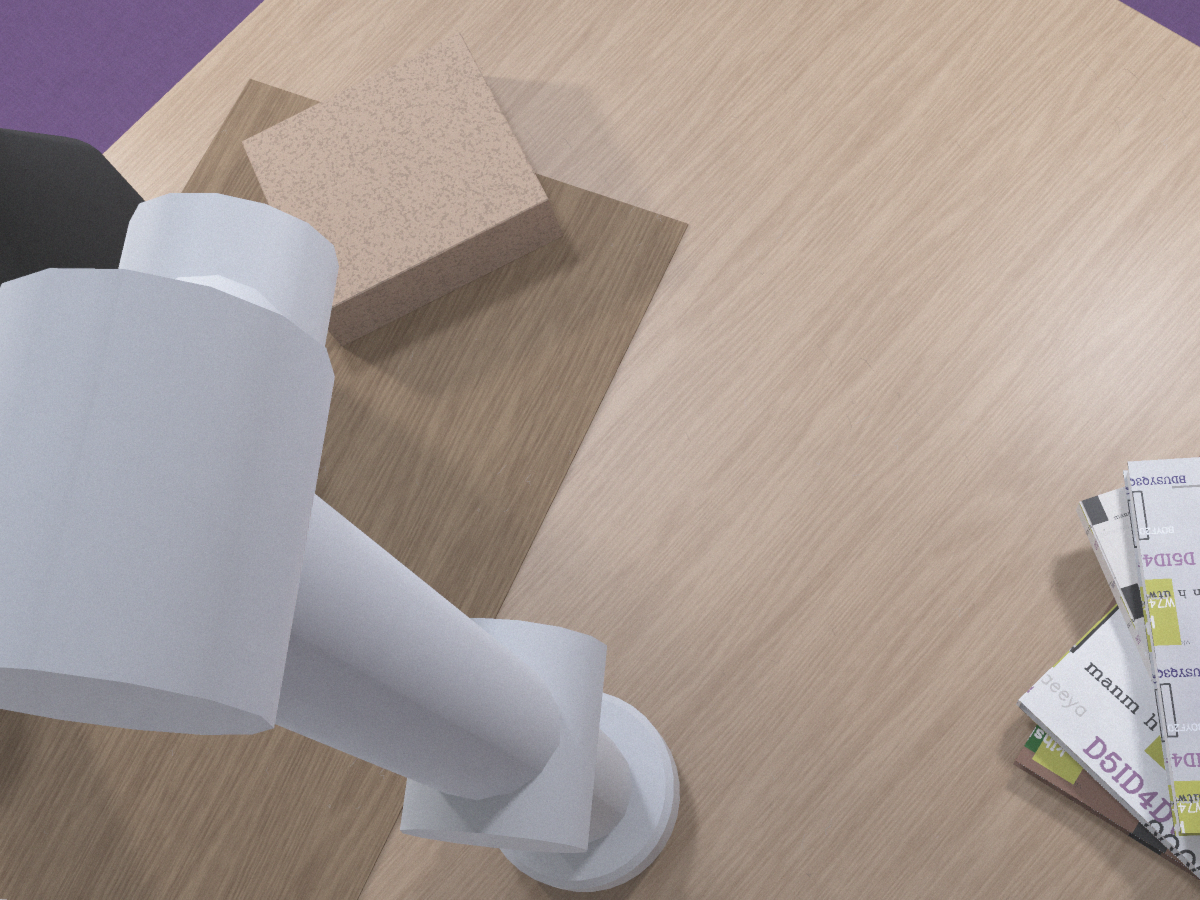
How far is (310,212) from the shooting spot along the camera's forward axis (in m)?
0.910

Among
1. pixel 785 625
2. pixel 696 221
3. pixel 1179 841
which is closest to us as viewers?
pixel 1179 841

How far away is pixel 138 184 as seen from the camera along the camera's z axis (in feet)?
3.291

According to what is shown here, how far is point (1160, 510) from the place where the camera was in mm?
743

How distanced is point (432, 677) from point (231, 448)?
0.516 ft

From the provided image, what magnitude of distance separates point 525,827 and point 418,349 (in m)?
0.416

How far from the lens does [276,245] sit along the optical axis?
524 mm

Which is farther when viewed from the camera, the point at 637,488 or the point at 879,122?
the point at 879,122

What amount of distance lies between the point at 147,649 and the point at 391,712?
6.10 inches

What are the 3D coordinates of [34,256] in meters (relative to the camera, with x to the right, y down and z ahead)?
(-0.273, -0.094, 0.689)

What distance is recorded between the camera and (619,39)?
976mm

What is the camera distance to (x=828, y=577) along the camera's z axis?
2.692 feet

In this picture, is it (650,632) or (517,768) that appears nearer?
(517,768)

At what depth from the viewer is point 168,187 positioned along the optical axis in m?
0.998

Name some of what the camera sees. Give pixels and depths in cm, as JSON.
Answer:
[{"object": "box", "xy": [406, 185], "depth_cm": 90.5}]

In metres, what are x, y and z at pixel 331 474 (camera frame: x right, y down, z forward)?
(-0.169, 0.015, 0.896)

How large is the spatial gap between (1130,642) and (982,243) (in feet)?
0.867

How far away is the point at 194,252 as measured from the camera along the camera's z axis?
51.3 cm
